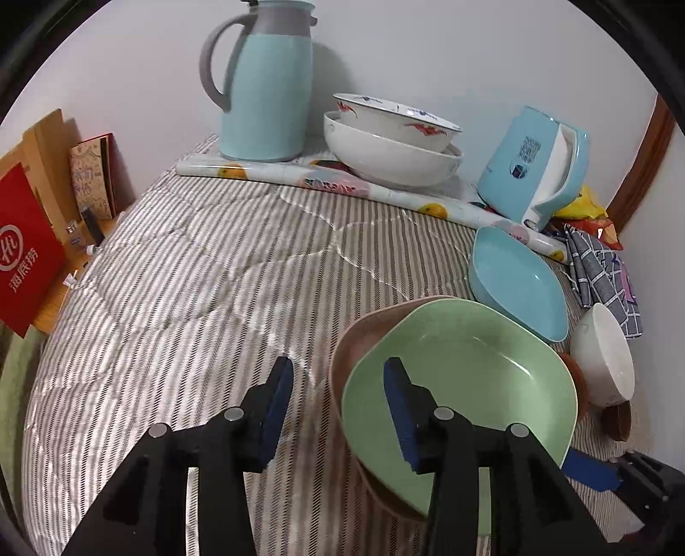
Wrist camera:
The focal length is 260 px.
(1) If you measured from the camera, would the rolled printed sheet at x=343, y=182 or the green plate at x=463, y=385 be closer?
Solution: The green plate
(2) Find the depth of the blue plate at x=518, y=287. Give it in inches.
Solution: 10.1 inches
(3) Which of these is closer to the viewer: the brown plate at x=364, y=334 or the blue kettle at x=535, y=167?
Solution: The brown plate
(4) Please tell me the depth of the surface at x=348, y=357 as seen from the camera. Give it in inches.
Solution: 5.9 inches
(5) How far is the blue kettle at x=535, y=167 to the green plate at x=463, y=385, in inches?
Solution: 13.5 inches
(6) Along the viewing direction, how far away is the pale blue jug at x=266, y=86, in inches?
Solution: 9.0 inches
(7) Can you tell if the surface at x=497, y=120 is more than 6 inches away from the camera?
Solution: Yes
(8) Find which of the surface at x=267, y=285 and the surface at x=378, y=182 lies farther from the camera.
Solution: The surface at x=378, y=182
